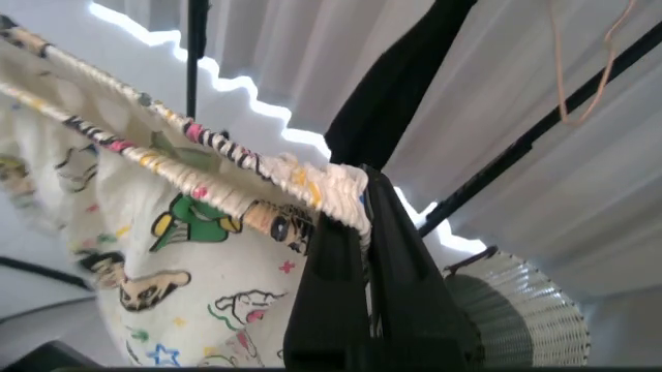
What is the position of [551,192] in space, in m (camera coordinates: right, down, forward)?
(0.779, 0.026, 1.159)

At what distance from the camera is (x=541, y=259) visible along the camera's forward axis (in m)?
1.36

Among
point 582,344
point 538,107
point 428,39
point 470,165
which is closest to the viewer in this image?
point 428,39

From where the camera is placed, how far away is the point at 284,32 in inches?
50.05

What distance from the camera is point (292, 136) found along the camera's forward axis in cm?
139.7

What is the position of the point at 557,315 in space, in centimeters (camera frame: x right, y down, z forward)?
(56.7, 32.4, 82.0)

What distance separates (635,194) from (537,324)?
54.9cm

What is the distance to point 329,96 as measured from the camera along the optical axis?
136.2cm

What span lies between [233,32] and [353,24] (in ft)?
1.70

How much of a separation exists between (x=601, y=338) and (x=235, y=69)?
178.2cm

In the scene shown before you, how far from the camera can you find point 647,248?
1110 mm

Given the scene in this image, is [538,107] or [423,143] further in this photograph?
[423,143]

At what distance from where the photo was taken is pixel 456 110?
115.1 cm

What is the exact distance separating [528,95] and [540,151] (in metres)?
0.20

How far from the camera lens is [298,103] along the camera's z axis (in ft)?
4.68

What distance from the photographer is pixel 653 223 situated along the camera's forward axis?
104.8cm

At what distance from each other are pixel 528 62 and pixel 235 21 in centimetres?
105.0

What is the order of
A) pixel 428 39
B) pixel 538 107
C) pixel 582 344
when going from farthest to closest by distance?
pixel 538 107, pixel 582 344, pixel 428 39

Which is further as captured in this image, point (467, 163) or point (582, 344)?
point (467, 163)

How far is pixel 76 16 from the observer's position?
4.435 ft

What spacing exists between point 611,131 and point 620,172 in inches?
5.51

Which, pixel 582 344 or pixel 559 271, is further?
pixel 559 271

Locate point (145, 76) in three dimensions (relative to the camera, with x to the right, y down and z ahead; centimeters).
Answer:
(-71.4, -42.3, 129.9)
